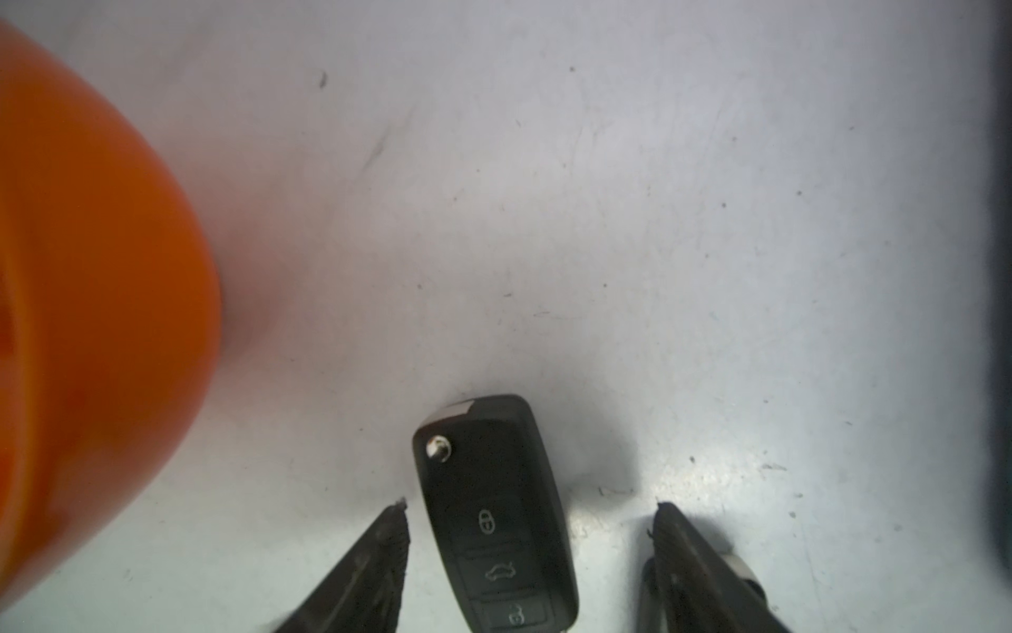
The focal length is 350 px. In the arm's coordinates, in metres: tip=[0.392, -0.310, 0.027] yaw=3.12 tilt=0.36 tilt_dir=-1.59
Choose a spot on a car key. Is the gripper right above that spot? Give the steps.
Car key: at (490, 493)
Going straight down, the gripper lands at: (520, 517)
Offset right in the image ≈ -0.007 m
Offset up in the image ≈ 0.009 m
Image right, in the arm's axes = (cos(yaw), sin(yaw)) = (cos(3.12), sin(3.12)) = (-1.000, 0.022)
Image up, in the arm's axes = (-sin(yaw), cos(yaw)) = (-0.022, -1.000)
Move = offset right * image right + offset up * image up = -0.007 * (-1.000, 0.022) + 0.009 * (-0.022, -1.000) = (0.007, -0.009) m
Goal = tip + move = (0.392, -0.310) + (0.007, -0.009) = (0.399, -0.319) m
Length of the move = sqrt(0.007^2 + (-0.009)^2) = 0.011 m
Lined up (within 0.02 m)? 0.011 < 0.02, so yes
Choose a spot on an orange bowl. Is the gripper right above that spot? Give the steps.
Orange bowl: at (107, 324)
Going straight down, the gripper lands at: (520, 517)
Offset right in the image ≈ -0.061 m
Offset up in the image ≈ 0.054 m
Image right, in the arm's axes = (cos(yaw), sin(yaw)) = (cos(3.12), sin(3.12)) = (-1.000, 0.022)
Image up, in the arm's axes = (-sin(yaw), cos(yaw)) = (-0.022, -1.000)
Move = offset right * image right + offset up * image up = -0.061 * (-1.000, 0.022) + 0.054 * (-0.022, -1.000) = (0.060, -0.055) m
Goal = tip + move = (0.392, -0.310) + (0.060, -0.055) = (0.452, -0.365) m
Length of the move = sqrt(0.060^2 + (-0.055)^2) = 0.081 m
Lined up (within 0.02 m)? 0.081 >= 0.02, so no
